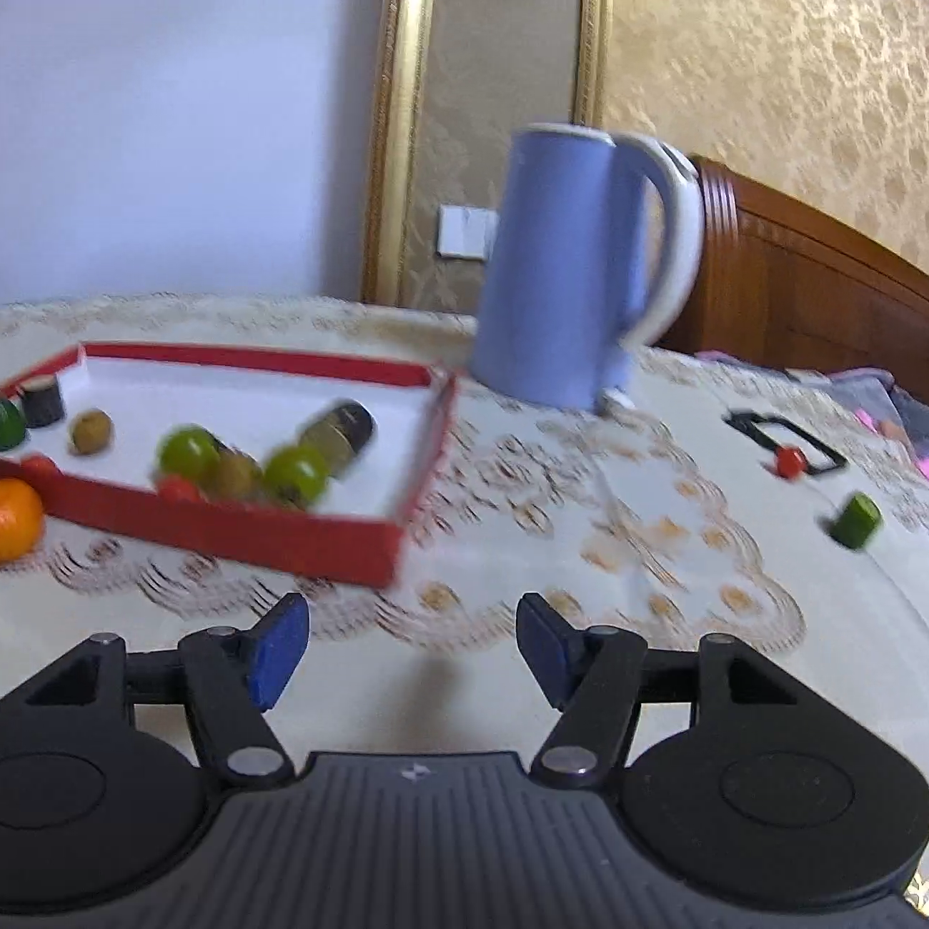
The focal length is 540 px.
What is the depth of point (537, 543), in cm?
25.8
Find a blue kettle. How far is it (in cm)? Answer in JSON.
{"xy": [570, 265], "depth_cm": 37.1}
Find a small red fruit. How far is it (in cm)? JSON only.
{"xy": [790, 461], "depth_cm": 34.3}
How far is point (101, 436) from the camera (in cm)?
28.2
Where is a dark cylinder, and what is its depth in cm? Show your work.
Location: (341, 433)
Opposite edges: (322, 413), (360, 453)
Apparent span = sqrt((360 - 322)**2 + (453 - 413)**2) = 55 px
True span ~ 3.0 cm
Depth = focal length * true span / apparent span = 540 * 3.0 / 55 = 29.5 cm
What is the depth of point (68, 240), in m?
0.852
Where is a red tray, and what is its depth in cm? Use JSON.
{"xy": [277, 533], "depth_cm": 21.1}
